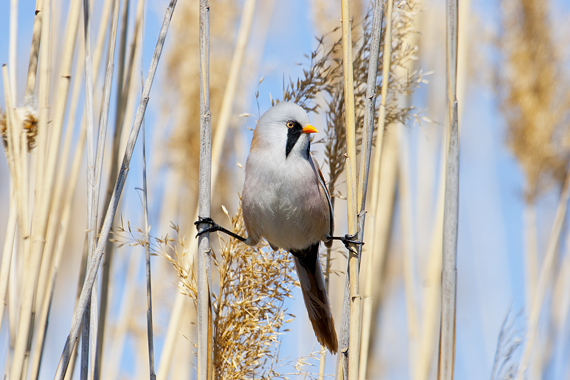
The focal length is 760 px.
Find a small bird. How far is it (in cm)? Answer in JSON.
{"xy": [289, 206], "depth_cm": 43.9}
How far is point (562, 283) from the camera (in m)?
0.570
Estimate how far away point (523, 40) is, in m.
0.600
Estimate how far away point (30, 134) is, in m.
0.386
